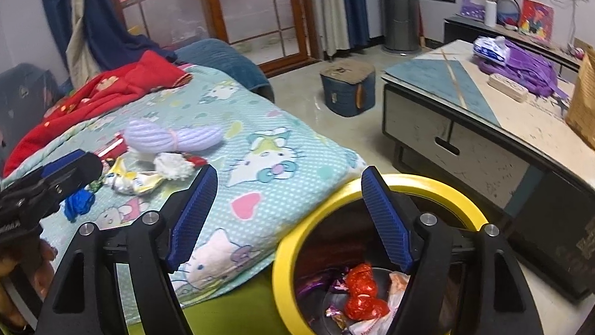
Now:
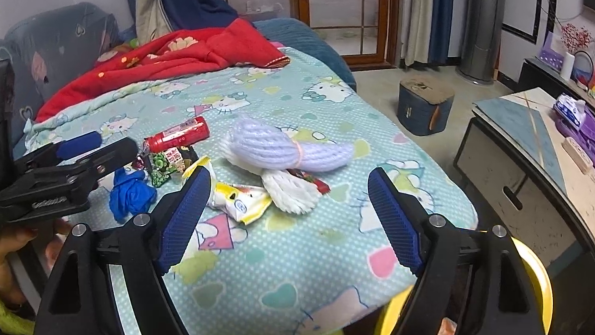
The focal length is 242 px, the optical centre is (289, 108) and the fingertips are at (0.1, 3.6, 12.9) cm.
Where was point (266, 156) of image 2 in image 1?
[147, 141]
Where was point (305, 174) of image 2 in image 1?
[185, 153]
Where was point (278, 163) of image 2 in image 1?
[157, 146]
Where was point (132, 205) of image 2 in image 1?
[77, 205]
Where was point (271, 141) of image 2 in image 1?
[148, 130]
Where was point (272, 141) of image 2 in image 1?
[148, 130]
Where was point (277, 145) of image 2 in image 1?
[153, 132]
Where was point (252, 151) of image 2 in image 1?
[137, 140]
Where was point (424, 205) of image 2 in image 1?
[285, 158]
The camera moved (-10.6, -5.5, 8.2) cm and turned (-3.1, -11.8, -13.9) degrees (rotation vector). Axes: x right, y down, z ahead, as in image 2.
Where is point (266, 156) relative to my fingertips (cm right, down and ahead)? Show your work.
Same point in image 1: (147, 141)
Lens distortion: too large to triangulate
Depth ≈ 22.5 cm
Right of the camera = (x - centre x) · depth / focal length = (266 - 289) · 22.5 / 242 = -2.1 cm
Down from the camera = (y - centre y) · depth / focal length = (156 - 108) · 22.5 / 242 = 4.5 cm
Offset = (right, down, depth) - fingertips = (-2.1, 4.5, 22.5) - (0.1, 3.6, 12.9) = (-2.2, 0.9, 9.6) cm
Would closing now pinch that exact spot? no
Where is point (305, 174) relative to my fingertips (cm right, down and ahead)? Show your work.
Same point in image 1: (185, 153)
Lens distortion: too large to triangulate
Depth ≈ 26.0 cm
Right of the camera ≈ 1.7 cm
Down from the camera ≈ 7.3 cm
Offset = (right, down, depth) - fingertips = (1.7, 7.3, 26.0) - (0.1, 3.6, 12.9) = (1.6, 3.7, 13.1) cm
Would closing now pinch that exact spot? no
